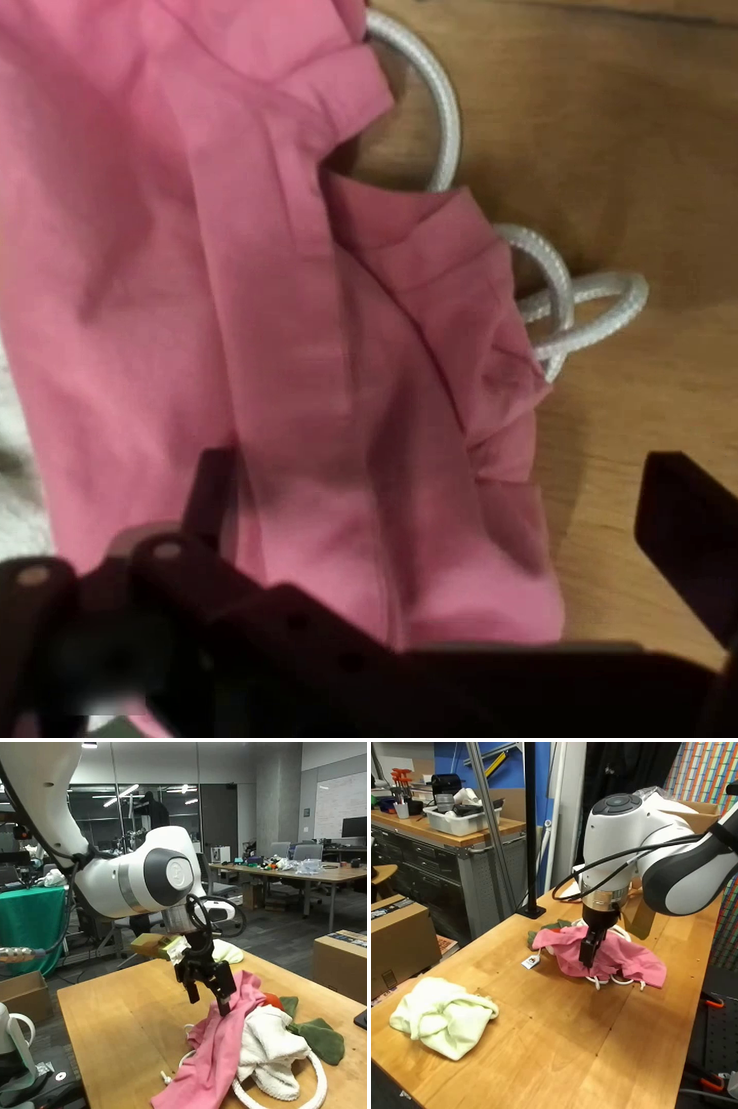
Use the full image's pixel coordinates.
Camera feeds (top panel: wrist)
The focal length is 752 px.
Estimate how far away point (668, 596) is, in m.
0.25
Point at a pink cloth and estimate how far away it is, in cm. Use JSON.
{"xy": [132, 257], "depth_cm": 18.2}
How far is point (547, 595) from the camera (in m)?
0.19
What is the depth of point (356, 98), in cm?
19.2
